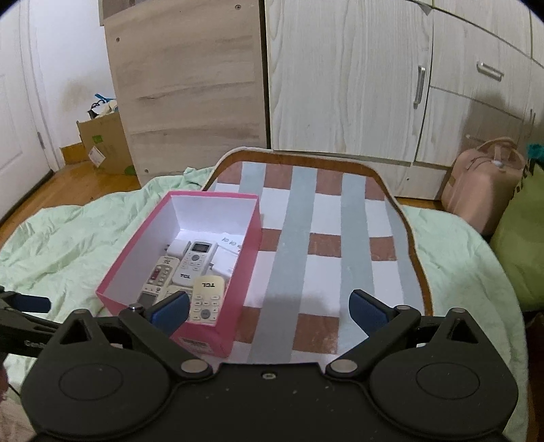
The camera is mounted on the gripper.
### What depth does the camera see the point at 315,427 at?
3.8 cm.

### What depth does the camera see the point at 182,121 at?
60.4 cm.

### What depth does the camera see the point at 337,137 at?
56.8 cm.

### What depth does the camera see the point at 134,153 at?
68.6 cm.

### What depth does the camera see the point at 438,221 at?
51.7 cm.

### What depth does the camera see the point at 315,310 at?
40.0 cm.

